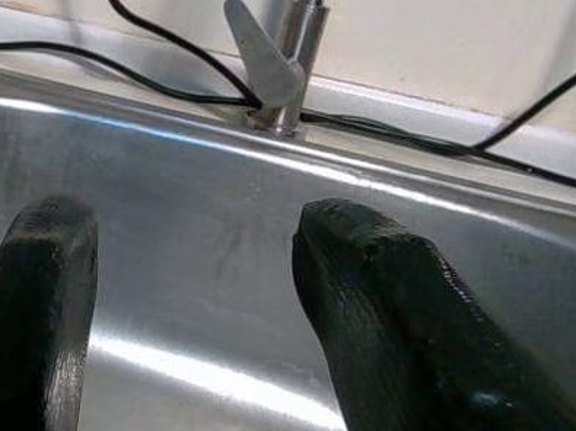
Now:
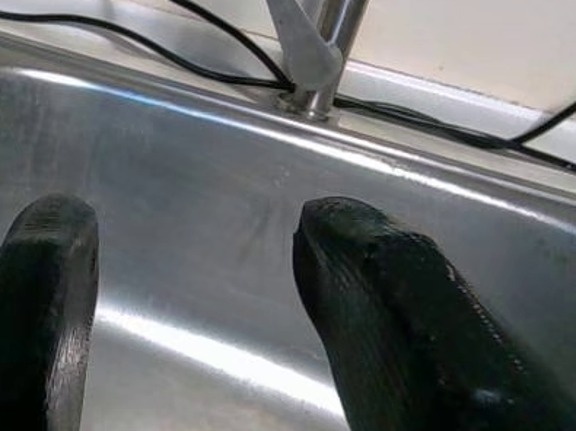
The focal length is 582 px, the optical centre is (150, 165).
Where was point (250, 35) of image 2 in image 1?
[215, 55]
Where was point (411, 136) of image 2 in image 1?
[377, 147]
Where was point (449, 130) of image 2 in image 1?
[414, 139]
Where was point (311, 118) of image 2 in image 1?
[278, 134]
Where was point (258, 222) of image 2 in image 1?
[232, 238]
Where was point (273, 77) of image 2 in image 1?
[240, 95]
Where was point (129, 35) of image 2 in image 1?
[97, 59]
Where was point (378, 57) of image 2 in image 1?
[340, 71]
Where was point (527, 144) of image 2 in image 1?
[489, 150]
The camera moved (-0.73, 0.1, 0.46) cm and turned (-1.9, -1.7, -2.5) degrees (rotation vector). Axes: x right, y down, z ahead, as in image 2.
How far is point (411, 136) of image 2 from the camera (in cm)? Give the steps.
Same point in image 1: (377, 147)
Lens distortion: small
With the camera's turn undone = (377, 147) rotated by (1.9, 1.7, 2.5) degrees = (398, 138)
Parallax in x = 398 − 411 = -13 px
Pixels from centre = 398 − 150 = 248 px
Depth = (focal length × move right − pixels from centre × move ahead) ÷ parallax = (582 × (-0.73) − 248 × 0.46) ÷ (-13) = (-424.86 − 114.08) ÷ (-13) = -538.94 ÷ (-13) = 41.5 cm
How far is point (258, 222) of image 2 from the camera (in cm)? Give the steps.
Same point in image 1: (232, 238)
Lens distortion: small
With the camera's turn undone = (232, 238) rotated by (1.9, 1.7, 2.5) degrees = (246, 223)
Parallax in x = 246 − 258 = -12 px
Pixels from centre = 246 − 150 = 96 px
Depth = (focal length × move right − pixels from centre × move ahead) ÷ parallax = (582 × (-0.73) − 96 × 0.46) ÷ (-12) = (-424.86 − 44.16) ÷ (-12) = -469.02 ÷ (-12) = 39.1 cm
